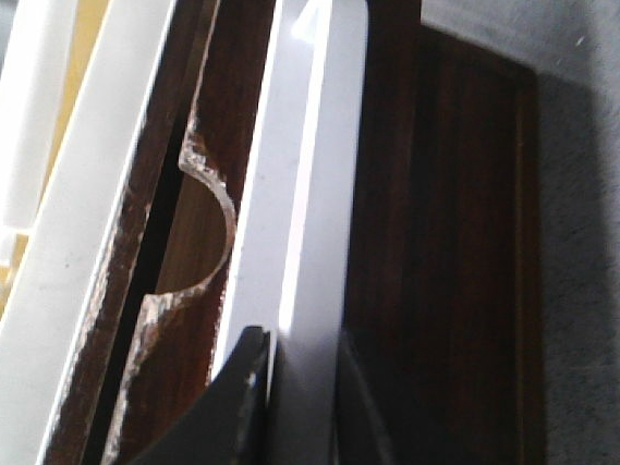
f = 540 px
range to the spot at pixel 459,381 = 10 in
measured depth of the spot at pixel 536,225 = 11 in
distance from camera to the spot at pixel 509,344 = 10 in
